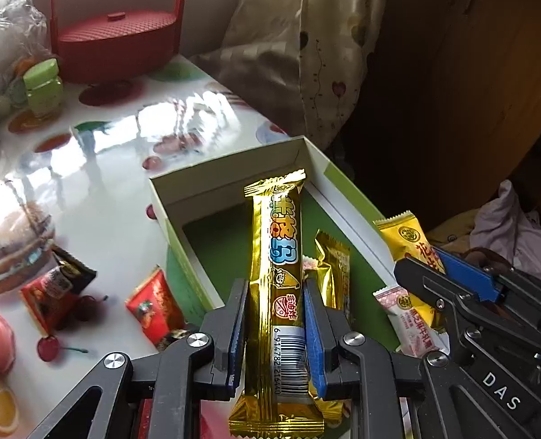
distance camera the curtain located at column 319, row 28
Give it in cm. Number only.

49.5

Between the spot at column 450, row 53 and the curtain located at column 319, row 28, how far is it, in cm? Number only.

40.5

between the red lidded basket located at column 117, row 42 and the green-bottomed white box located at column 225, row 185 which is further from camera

red lidded basket

